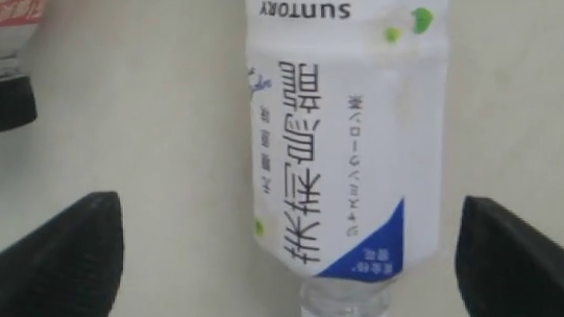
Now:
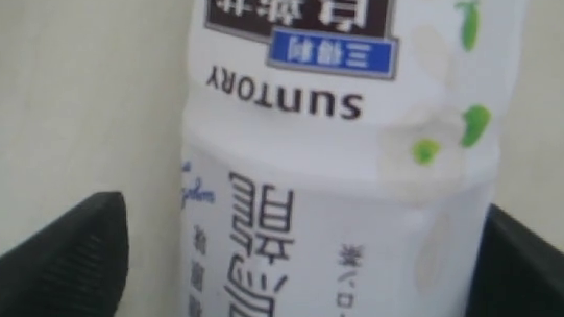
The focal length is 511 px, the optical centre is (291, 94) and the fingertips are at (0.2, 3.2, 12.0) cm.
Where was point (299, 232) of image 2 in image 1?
[323, 90]
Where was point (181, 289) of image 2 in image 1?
[255, 155]
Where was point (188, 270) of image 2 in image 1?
[258, 139]
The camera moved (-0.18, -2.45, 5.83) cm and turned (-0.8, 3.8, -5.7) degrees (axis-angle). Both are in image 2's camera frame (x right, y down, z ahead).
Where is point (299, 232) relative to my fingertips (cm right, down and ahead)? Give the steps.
Same point in image 1: (323, 90)
Lens distortion: small
With the camera's turn undone = (323, 90) rotated by (0.8, -3.8, 5.7) degrees = (290, 84)
Parallax in y = 84 − 232 = -148 px
Pixels from centre = 84 − 94 = -10 px
Depth = (focal length × move down − pixels from centre × move ahead) ÷ parallax = (511 × (-2.45) − (-10) × 5.83) ÷ (-148) = (-1251.95 − (-58.3)) ÷ (-148) = -1193.65 ÷ (-148) = 8.1 cm
Right of the camera = (x − centre x) × depth ÷ focal length = (299 − 291) × 8.1 ÷ 511 = 0.1 cm
Down from the camera = (y − centre y) × depth ÷ focal length = (232 − 94) × 8.1 ÷ 511 = 2.2 cm
From the fingertips = (right, down, depth) − fingertips = (0.1, 2.2, 8.1) − (0.2, 3.2, 12.0) = (-0.1, -1.0, -3.9) cm
Between the fingers? no
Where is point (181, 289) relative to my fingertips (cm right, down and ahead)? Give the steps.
Same point in image 1: (255, 155)
Lens distortion: small
With the camera's turn undone = (255, 155) rotated by (0.8, -3.8, 5.7) degrees = (215, 143)
Parallax in y = 143 − 289 = -146 px
Pixels from centre = 143 − 94 = 49 px
Depth = (focal length × move down − pixels from centre × move ahead) ÷ parallax = (511 × (-2.45) − 49 × 5.83) ÷ (-146) = (-1251.95 − 285.67) ÷ (-146) = -1537.62 ÷ (-146) = 10.5 cm
Right of the camera = (x − centre x) × depth ÷ focal length = (181 − 291) × 10.5 ÷ 511 = -2.3 cm
Down from the camera = (y − centre y) × depth ÷ focal length = (289 − 94) × 10.5 ÷ 511 = 4.0 cm
From the fingertips = (right, down, depth) − fingertips = (-2.3, 4.0, 10.5) − (0.2, 3.2, 12.0) = (-2.5, 0.8, -1.5) cm
Between the fingers? maybe
